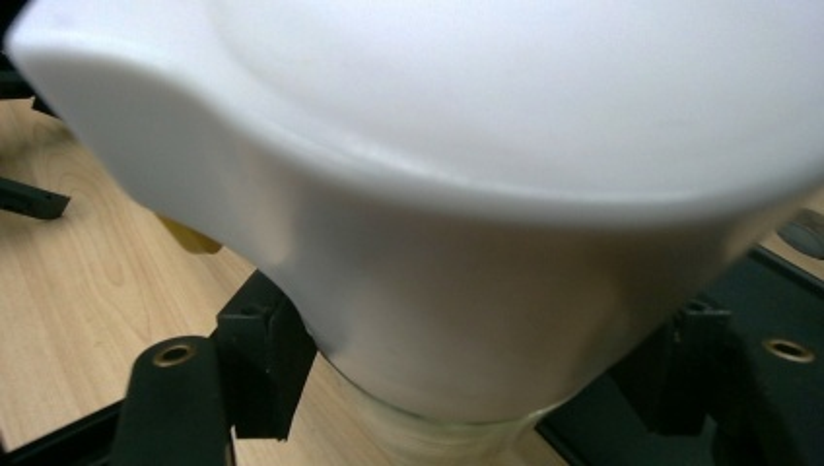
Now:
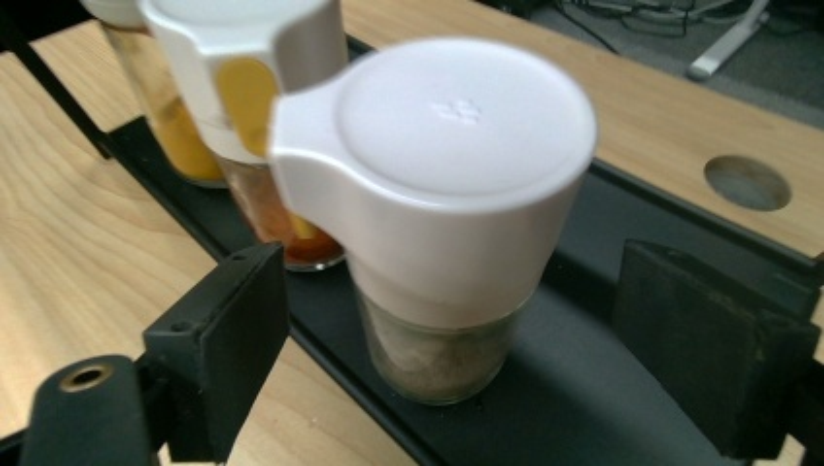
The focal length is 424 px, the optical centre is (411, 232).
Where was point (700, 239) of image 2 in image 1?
[769, 279]
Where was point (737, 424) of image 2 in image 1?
on the gripper
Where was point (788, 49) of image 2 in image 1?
out of view
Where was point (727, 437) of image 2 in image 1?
on the gripper
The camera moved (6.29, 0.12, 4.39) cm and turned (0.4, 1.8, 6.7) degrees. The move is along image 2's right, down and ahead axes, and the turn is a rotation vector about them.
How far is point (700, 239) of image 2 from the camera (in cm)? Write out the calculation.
In image 1: (769, 279)
Lens distortion: small
Corrected for the turn = (769, 279) rotated by (-0.4, -1.8, -6.7) degrees = (750, 240)
Disparity in x = 750 - 700 = 50 px
Pixels from centre = 750 - 411 = 339 px
Depth = (focal length * move right - pixels from centre * move ahead) / disparity = (424 * 6.29 - 339 * 4.39) / 50 = (2666.96 - 1488.21) / 50 = 1178.75 / 50 = 23.6 cm
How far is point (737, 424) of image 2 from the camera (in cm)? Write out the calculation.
In image 1: it moves with the camera, so can't triangulate
Depth: about 6.6 cm
